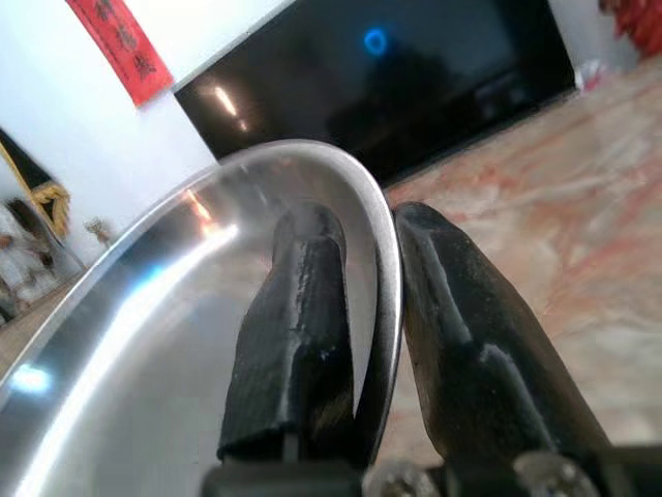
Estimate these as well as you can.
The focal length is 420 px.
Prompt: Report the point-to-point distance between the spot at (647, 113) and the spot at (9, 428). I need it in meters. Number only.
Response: 0.670

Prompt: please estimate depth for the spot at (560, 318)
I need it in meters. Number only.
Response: 0.297

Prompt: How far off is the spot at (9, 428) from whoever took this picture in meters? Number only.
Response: 0.172

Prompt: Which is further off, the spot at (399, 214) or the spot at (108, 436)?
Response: spot at (108, 436)

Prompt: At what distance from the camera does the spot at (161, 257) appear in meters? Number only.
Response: 0.207

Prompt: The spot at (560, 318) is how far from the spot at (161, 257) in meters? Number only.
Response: 0.268

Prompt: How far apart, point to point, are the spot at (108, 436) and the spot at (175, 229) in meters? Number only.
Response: 0.095

